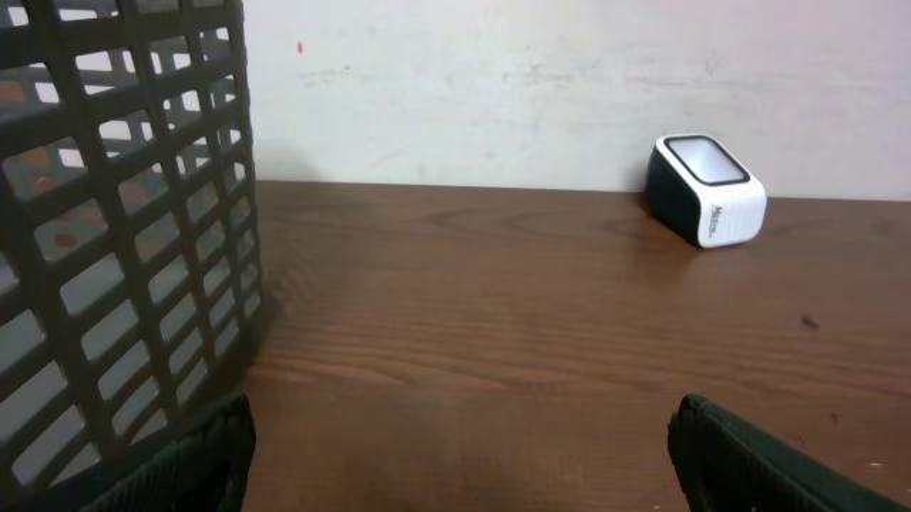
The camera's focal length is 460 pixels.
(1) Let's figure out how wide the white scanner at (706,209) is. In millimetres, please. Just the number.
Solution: 99
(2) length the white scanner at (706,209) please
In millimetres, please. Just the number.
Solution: 143
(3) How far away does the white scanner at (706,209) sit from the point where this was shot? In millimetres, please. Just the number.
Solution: 464
